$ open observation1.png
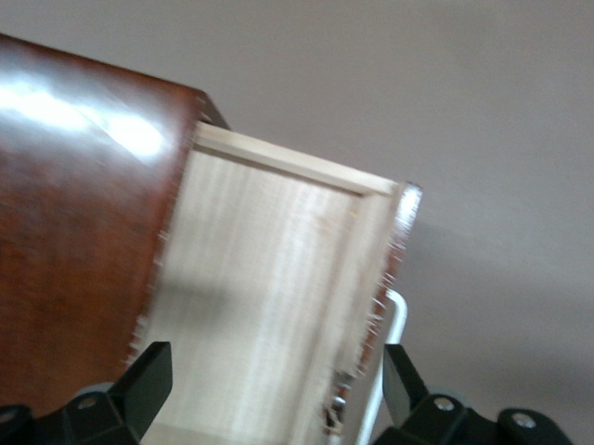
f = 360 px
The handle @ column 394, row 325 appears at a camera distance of 29cm.
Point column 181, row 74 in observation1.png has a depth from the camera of 42cm.
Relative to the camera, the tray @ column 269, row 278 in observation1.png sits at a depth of 31cm.
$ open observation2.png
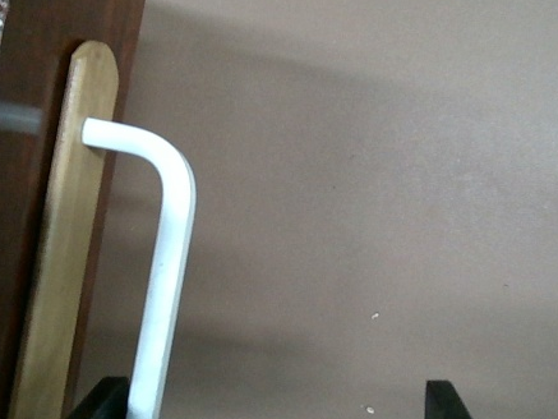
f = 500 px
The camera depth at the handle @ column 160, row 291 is 13cm.
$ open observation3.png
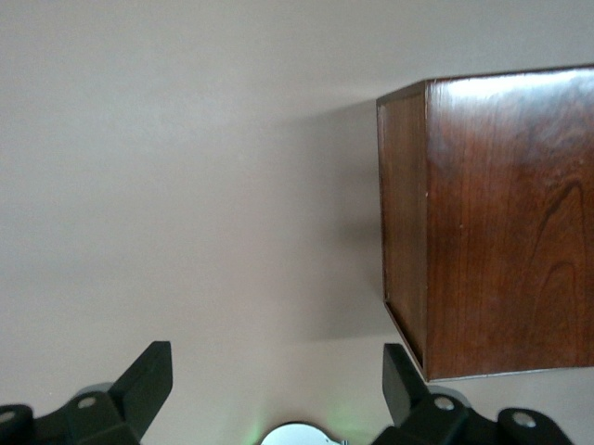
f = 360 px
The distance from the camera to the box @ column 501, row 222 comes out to 38cm.
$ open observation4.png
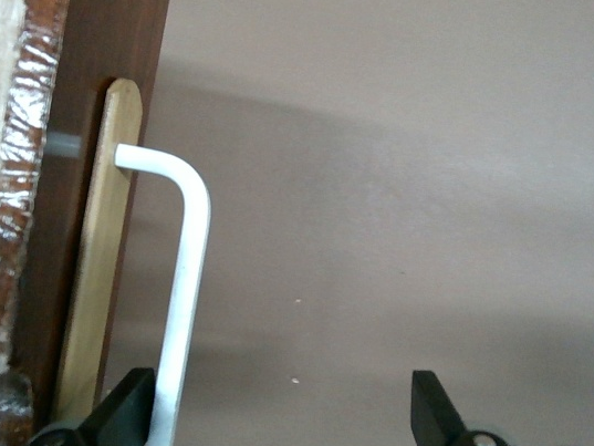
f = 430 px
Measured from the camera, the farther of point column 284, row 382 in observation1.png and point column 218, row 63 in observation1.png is point column 218, row 63 in observation1.png.
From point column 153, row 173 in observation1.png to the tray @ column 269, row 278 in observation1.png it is 14cm.
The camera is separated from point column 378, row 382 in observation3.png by 68cm.
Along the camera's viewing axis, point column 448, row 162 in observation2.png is 27cm out.
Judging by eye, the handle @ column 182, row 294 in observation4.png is 13cm from the camera.
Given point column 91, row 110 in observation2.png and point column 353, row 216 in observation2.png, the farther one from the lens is point column 353, row 216 in observation2.png.
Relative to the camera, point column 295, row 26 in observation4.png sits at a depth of 30cm.
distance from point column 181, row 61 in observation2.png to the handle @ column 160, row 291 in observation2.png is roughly 19cm
